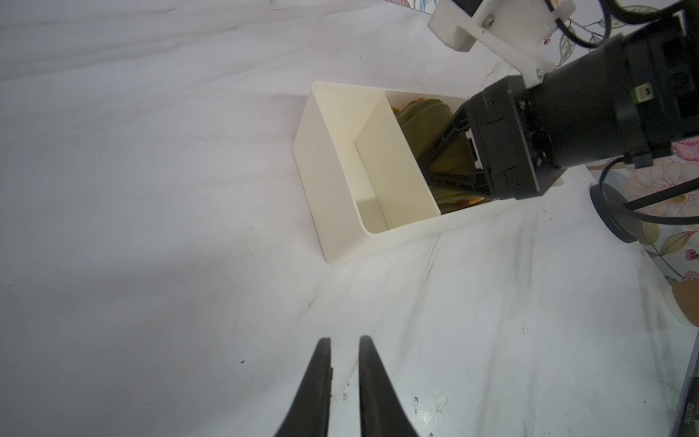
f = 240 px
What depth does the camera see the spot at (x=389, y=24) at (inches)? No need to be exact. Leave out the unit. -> 17
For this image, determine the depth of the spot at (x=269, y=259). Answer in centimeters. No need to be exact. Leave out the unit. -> 18
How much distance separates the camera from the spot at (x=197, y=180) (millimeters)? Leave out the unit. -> 187
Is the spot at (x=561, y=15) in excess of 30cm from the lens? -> No
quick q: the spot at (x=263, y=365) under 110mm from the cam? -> No
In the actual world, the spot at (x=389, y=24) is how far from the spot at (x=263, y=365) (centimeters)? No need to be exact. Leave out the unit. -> 49
